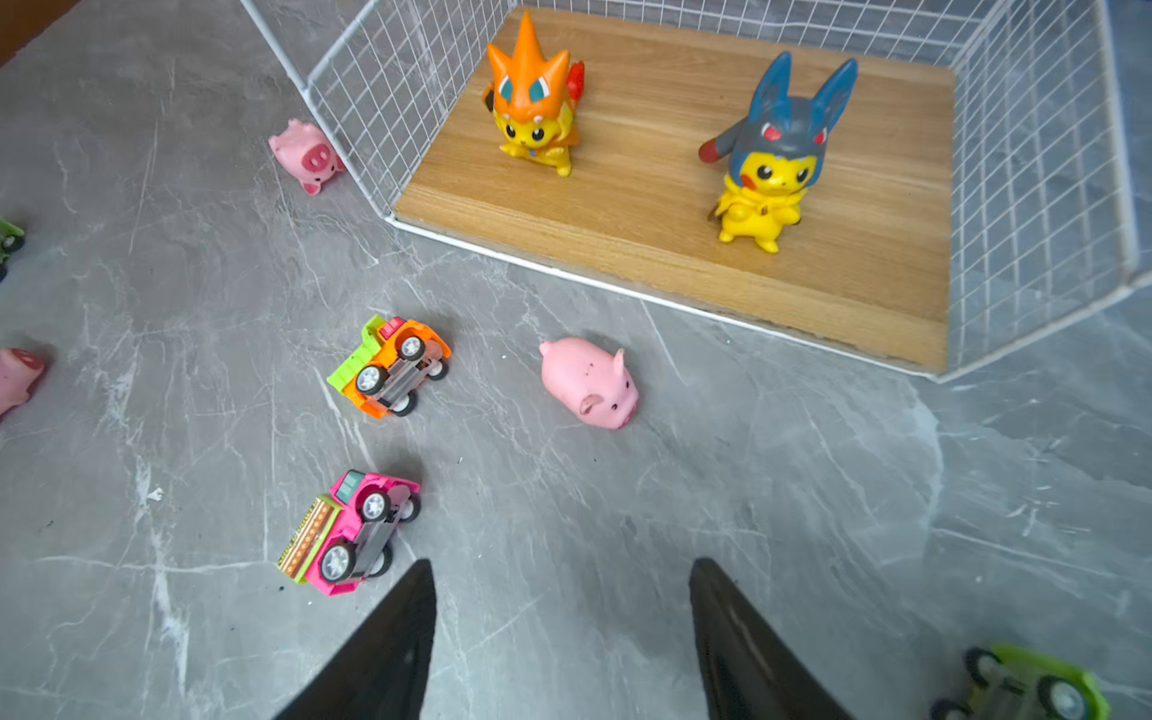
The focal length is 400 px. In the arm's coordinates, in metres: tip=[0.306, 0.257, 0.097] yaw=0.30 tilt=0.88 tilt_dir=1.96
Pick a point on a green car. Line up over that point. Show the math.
Green car: at (1028, 692)
Spot straight below the gripper: (579, 558)
Offset right in the picture ~ 0.147 m
Offset up in the picture ~ -0.036 m
Picture right, in the arm's axes = (cos(yaw), sin(yaw)) = (cos(0.30), sin(0.30)) = (0.955, 0.296)
Picture up, in the arm's axes = (-sin(yaw), cos(yaw)) = (-0.296, 0.955)
Move = offset right * picture right + offset up * picture up = 0.147 * (0.955, 0.296) + (-0.036) * (-0.296, 0.955) = (0.151, 0.009) m
Goal = tip + move = (0.306, 0.257) + (0.151, 0.009) = (0.457, 0.266) m
Distance to move = sqrt(0.151**2 + 0.009**2) = 0.151 m
Lined up before moving (within 0.02 m)? 0.151 >= 0.02, so no
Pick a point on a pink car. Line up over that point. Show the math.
Pink car: at (348, 536)
Spot straight below the gripper: (579, 558)
Offset right in the picture ~ -0.090 m
Offset up in the picture ~ 0.008 m
Picture right, in the arm's axes = (cos(yaw), sin(yaw)) = (cos(0.30), sin(0.30)) = (0.955, 0.296)
Picture up, in the arm's axes = (-sin(yaw), cos(yaw)) = (-0.296, 0.955)
Move = offset right * picture right + offset up * picture up = -0.090 * (0.955, 0.296) + 0.008 * (-0.296, 0.955) = (-0.088, -0.019) m
Goal = tip + move = (0.306, 0.257) + (-0.088, -0.019) = (0.218, 0.238) m
Distance to move = sqrt((-0.088)**2 + (-0.019)**2) = 0.090 m
Lined up before moving (within 0.02 m)? 0.090 >= 0.02, so no
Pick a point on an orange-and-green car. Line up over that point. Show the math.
Orange-and-green car: at (389, 368)
Spot straight below the gripper: (579, 558)
Offset right in the picture ~ -0.084 m
Offset up in the picture ~ 0.074 m
Picture right, in the arm's axes = (cos(yaw), sin(yaw)) = (cos(0.30), sin(0.30)) = (0.955, 0.296)
Picture up, in the arm's axes = (-sin(yaw), cos(yaw)) = (-0.296, 0.955)
Move = offset right * picture right + offset up * picture up = -0.084 * (0.955, 0.296) + 0.074 * (-0.296, 0.955) = (-0.102, 0.046) m
Goal = tip + move = (0.306, 0.257) + (-0.102, 0.046) = (0.204, 0.303) m
Distance to move = sqrt((-0.102)**2 + 0.046**2) = 0.112 m
Lined up before moving (within 0.02 m)? 0.112 >= 0.02, so no
